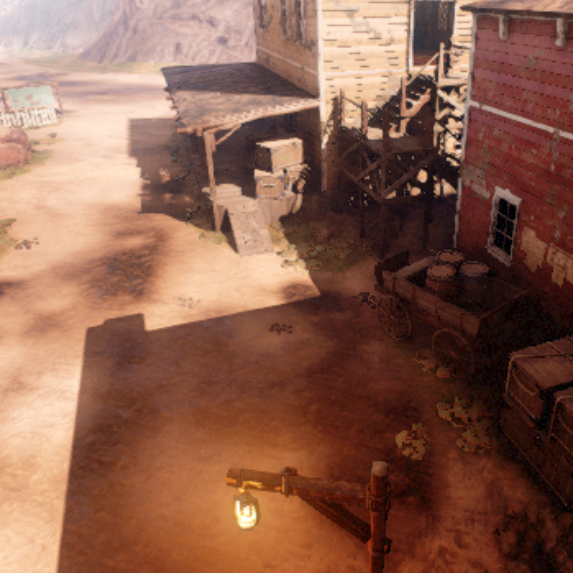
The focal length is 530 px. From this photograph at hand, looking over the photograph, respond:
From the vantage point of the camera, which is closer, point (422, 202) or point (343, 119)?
point (343, 119)

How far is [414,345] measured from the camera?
12.2m

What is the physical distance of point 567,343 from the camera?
8.94m

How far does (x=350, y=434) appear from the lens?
10.1 metres

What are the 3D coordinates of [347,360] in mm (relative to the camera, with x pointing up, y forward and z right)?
(-1627, 11927, 1426)

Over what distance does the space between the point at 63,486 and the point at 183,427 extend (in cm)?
209

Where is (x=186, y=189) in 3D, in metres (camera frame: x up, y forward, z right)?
(4.08, 22.23, -4.02)

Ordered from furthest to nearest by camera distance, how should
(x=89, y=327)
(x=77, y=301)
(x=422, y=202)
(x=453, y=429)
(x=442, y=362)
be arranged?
(x=422, y=202), (x=77, y=301), (x=89, y=327), (x=442, y=362), (x=453, y=429)

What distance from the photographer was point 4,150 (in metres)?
25.4

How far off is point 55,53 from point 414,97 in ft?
201

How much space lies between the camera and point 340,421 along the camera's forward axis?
1039 cm

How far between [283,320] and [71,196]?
13.0 meters

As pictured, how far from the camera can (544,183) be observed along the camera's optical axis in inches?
393

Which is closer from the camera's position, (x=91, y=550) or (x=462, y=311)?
(x=91, y=550)

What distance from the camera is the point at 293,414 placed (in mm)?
10662

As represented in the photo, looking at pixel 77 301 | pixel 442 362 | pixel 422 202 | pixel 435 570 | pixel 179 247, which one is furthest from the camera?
pixel 422 202

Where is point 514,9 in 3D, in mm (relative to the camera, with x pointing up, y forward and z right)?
(5480, 9430, 4502)

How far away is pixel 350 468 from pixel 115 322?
7.40 metres

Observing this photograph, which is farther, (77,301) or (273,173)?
(273,173)

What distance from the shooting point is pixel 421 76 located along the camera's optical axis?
16.8 metres

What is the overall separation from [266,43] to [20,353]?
53.9 feet

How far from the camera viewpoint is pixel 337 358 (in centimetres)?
1201

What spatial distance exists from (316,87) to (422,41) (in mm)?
9478
